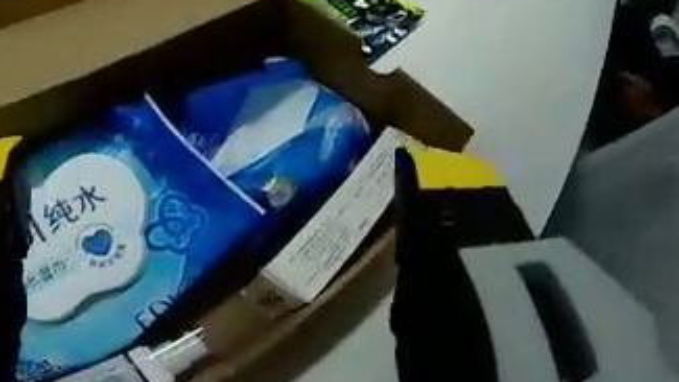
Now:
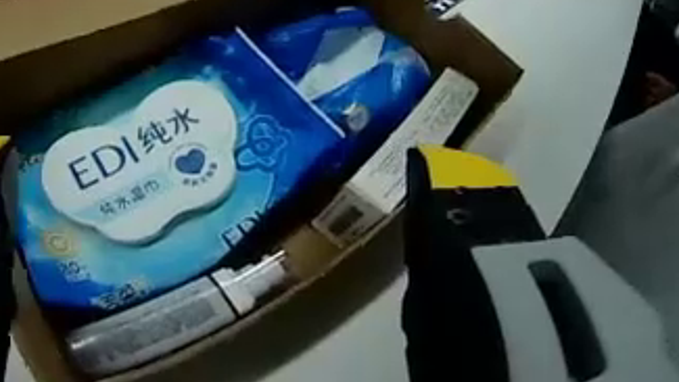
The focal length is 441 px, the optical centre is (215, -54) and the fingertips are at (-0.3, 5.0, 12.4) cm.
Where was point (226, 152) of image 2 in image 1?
[135, 232]
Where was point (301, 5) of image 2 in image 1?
[226, 56]
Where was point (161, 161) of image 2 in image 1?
[68, 241]
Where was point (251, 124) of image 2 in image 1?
[163, 200]
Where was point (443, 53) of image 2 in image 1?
[385, 108]
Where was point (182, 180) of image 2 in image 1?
[89, 262]
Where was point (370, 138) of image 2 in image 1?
[294, 216]
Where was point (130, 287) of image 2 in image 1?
[47, 362]
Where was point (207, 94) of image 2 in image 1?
[116, 169]
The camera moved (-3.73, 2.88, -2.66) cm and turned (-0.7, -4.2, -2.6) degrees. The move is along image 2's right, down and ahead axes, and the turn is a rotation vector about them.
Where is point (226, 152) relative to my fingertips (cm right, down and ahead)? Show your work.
In image 1: (135, 232)
Lens distortion: too large to triangulate
Depth: about 21.0 cm
Right of the camera: about 0.6 cm
Down from the camera: about 10.6 cm
From the fingertips = (right, down, depth) - fingertips = (0.6, 10.6, 21.0) - (-0.3, 5.0, 12.4) = (0.9, 5.6, 8.6) cm
Is that point where the fingertips would close? no
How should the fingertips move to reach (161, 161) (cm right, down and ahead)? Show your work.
In image 1: (68, 241)
Lens distortion: too large to triangulate
Depth: about 20.5 cm
Right of the camera: about -2.8 cm
Down from the camera: about 11.0 cm
From the fingertips = (right, down, depth) - fingertips = (-2.8, 11.0, 20.5) - (-0.3, 5.0, 12.4) = (-2.5, 6.0, 8.1) cm
Is that point where the fingertips would close? no
